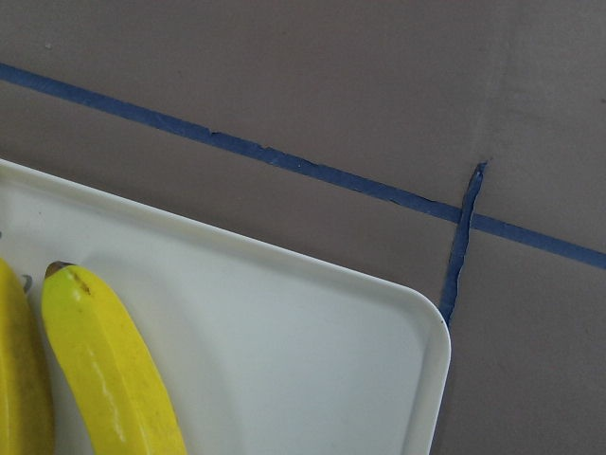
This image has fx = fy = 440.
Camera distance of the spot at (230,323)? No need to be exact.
~25 cm
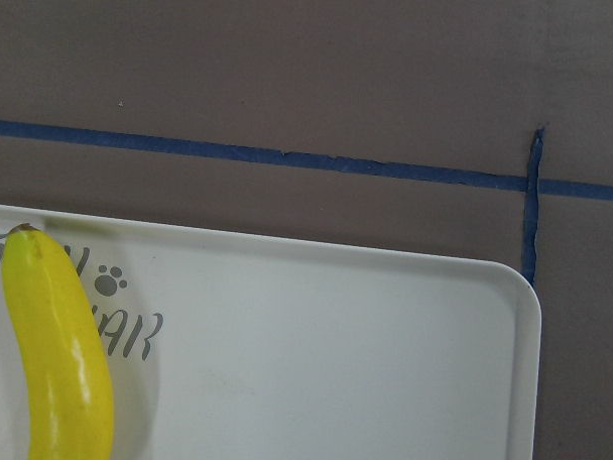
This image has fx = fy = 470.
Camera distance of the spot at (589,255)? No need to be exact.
~31 cm
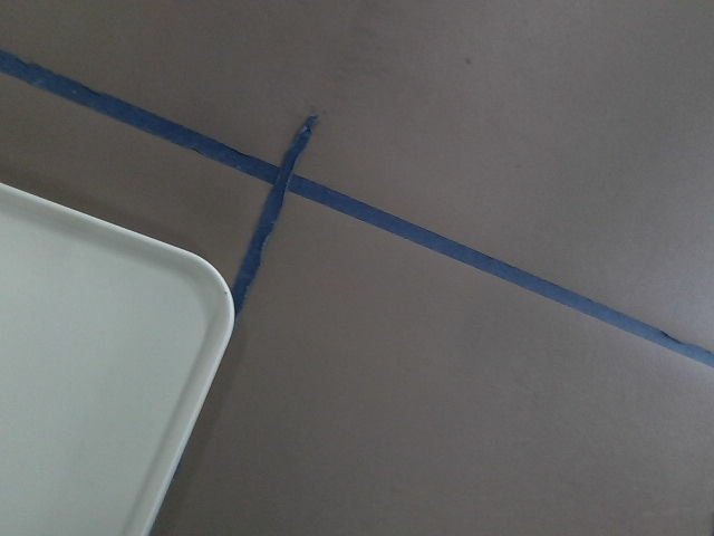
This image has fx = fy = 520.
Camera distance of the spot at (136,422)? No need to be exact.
~26 cm
